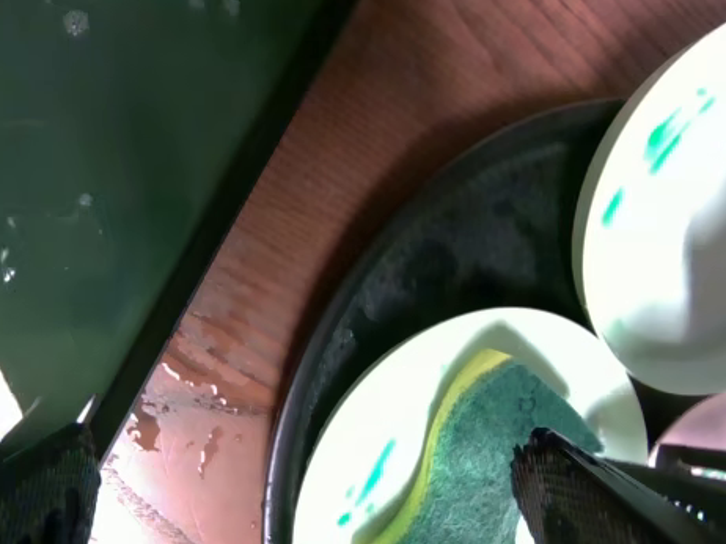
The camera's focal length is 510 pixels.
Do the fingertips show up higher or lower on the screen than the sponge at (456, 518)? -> higher
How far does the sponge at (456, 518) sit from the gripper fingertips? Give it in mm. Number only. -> 148
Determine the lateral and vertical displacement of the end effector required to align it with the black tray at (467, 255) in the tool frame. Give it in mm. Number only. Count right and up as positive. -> [74, -23]
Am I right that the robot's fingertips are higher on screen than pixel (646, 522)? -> yes
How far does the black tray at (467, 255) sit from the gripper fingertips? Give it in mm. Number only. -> 162
